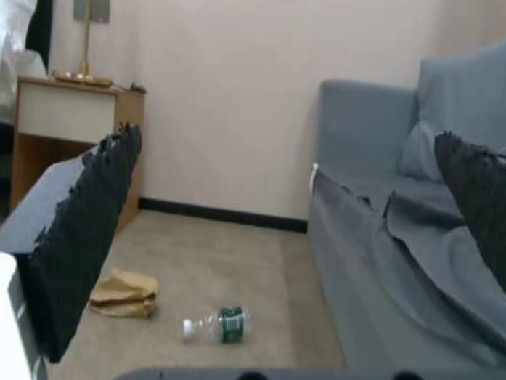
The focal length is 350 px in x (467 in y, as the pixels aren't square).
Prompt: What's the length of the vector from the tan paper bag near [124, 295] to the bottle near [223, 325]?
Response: Approximately 275mm.

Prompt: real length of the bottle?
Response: Around 164mm, longest side.

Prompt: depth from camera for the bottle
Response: Maybe 888mm.

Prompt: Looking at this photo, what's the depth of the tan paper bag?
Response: Depth: 932mm.

